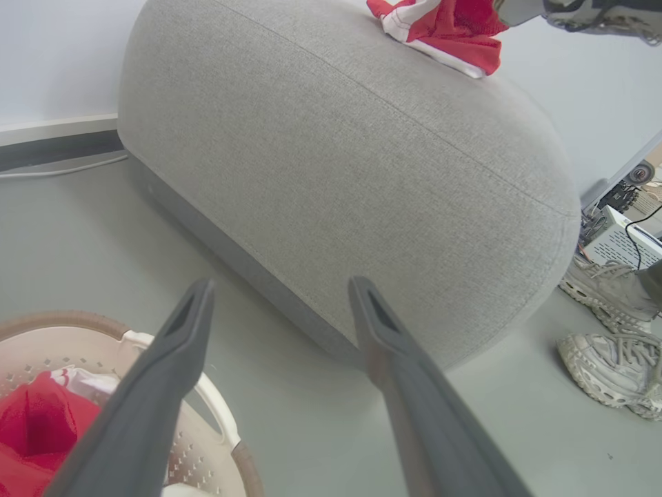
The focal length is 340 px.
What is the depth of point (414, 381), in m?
0.067
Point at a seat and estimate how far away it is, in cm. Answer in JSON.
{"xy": [342, 173], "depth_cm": 31.5}
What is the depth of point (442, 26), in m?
0.348
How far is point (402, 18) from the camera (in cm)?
35.0
